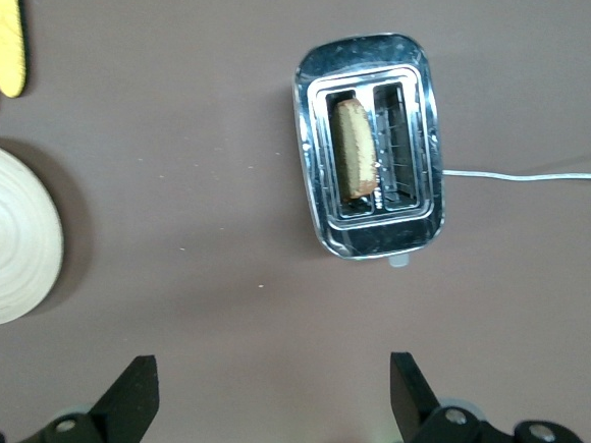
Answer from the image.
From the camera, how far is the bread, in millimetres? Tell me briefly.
Estimated at 406 mm.
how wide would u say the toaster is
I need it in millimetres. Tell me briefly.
Roughly 154 mm.
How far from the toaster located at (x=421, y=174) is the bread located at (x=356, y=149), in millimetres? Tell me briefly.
Around 93 mm.
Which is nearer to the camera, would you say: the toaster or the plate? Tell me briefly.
Closer: the toaster
